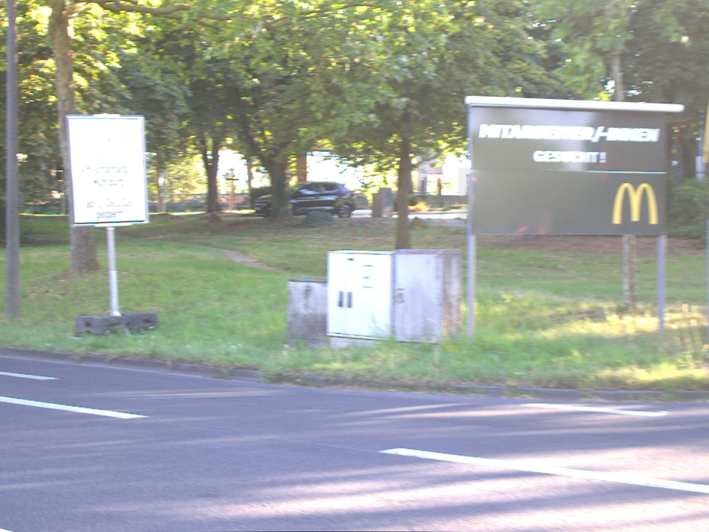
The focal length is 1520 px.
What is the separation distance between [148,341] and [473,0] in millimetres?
15339

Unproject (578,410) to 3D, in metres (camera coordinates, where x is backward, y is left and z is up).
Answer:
(-14.30, -2.10, -1.35)

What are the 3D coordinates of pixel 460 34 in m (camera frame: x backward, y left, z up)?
(-33.76, -2.35, 5.11)

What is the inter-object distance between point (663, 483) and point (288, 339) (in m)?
10.9

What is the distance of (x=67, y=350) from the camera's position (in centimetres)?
2093

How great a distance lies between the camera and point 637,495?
9239mm

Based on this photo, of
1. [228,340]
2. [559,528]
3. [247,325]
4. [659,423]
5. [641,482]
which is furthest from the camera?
[247,325]

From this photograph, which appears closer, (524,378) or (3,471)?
(3,471)

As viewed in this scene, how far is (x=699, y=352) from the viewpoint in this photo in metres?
17.5

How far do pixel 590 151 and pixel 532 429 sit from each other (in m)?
6.08

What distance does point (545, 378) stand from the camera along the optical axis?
51.5ft

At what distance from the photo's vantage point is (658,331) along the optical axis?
18.7m

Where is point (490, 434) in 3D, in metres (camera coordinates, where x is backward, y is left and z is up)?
(-12.47, -1.11, -1.37)

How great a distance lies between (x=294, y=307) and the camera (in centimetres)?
2358

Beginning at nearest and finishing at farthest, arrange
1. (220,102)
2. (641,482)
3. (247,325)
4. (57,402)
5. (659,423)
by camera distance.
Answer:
1. (641,482)
2. (659,423)
3. (57,402)
4. (247,325)
5. (220,102)

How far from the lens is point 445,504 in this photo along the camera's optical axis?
9035mm

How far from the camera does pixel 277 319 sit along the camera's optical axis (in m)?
21.3

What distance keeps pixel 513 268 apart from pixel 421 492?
25.3m

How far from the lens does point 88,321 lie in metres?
24.6

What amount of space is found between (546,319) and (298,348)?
11.4 feet

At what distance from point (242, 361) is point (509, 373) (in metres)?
3.77

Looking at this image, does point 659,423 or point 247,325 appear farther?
point 247,325

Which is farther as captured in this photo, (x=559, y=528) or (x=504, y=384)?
(x=504, y=384)
